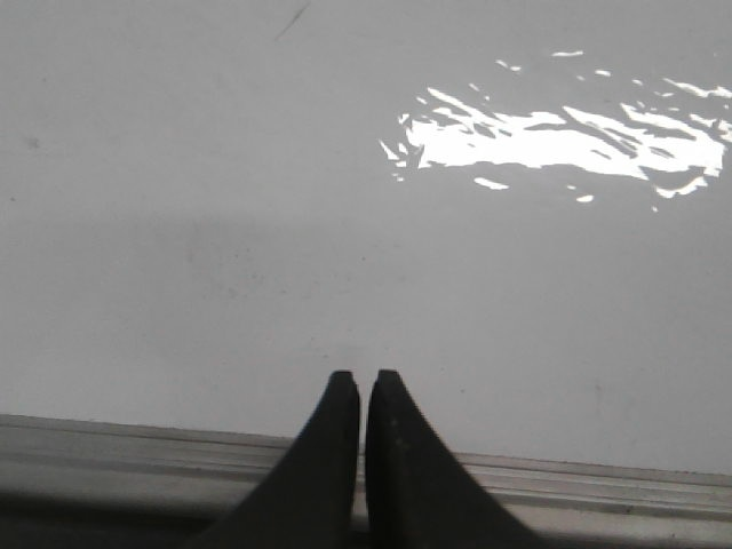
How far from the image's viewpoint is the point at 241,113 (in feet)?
0.56

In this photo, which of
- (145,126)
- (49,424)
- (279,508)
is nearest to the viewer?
(279,508)

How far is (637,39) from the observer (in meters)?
0.18

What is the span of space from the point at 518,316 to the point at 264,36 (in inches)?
4.56

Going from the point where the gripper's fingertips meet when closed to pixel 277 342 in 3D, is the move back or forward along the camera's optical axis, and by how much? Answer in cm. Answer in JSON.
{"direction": "forward", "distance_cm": 4.9}

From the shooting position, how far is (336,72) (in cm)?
17.4

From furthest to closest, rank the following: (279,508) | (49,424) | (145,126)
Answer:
(145,126), (49,424), (279,508)

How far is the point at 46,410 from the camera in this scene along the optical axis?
6.11 inches

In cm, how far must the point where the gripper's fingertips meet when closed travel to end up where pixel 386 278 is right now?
6.0

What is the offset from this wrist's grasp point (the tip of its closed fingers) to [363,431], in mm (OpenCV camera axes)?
(0, 10, 20)

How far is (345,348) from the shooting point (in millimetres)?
167

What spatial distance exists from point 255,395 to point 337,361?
25mm

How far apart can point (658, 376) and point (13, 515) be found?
0.18 meters

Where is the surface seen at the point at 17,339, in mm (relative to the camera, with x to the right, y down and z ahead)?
(-99, 25, 162)

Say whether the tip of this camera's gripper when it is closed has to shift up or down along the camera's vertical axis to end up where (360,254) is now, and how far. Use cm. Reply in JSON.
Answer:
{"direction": "up", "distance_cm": 3.2}

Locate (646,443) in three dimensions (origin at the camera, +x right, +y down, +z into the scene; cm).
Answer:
(7.7, 5.3, 15.7)

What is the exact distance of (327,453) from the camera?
8.1 centimetres

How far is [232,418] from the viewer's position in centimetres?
15.8

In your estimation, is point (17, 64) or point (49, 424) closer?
point (49, 424)

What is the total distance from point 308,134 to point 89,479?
0.11m

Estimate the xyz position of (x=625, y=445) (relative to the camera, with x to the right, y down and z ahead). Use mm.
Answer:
(71, 53, 157)

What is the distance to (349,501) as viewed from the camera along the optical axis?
0.237 ft

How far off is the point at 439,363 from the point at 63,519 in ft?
0.34

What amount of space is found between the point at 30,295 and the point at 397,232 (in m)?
0.11

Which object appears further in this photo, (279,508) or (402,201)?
(402,201)

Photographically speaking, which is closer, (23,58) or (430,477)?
(430,477)

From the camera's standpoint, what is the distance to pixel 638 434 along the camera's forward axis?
15.8 centimetres
